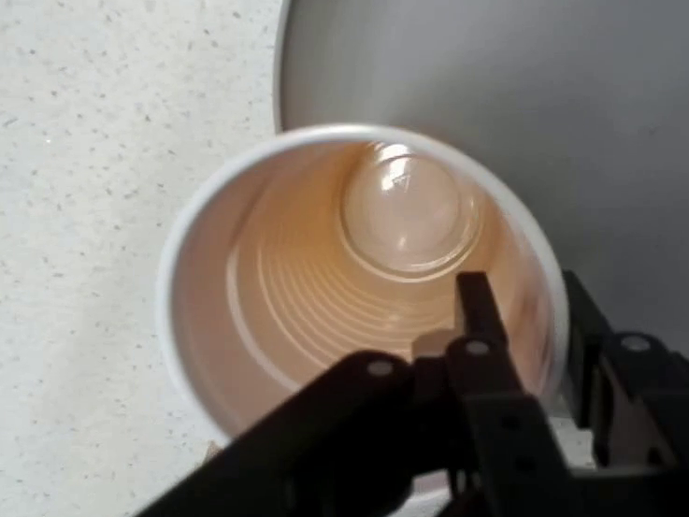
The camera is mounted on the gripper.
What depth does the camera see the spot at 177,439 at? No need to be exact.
~0.34 m

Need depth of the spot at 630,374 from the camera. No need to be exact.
~0.11 m

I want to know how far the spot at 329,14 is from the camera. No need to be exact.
~0.23 m

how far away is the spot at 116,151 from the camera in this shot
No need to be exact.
~0.27 m

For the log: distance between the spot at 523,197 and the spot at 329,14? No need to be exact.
~0.10 m

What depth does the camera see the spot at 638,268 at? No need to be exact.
~0.27 m

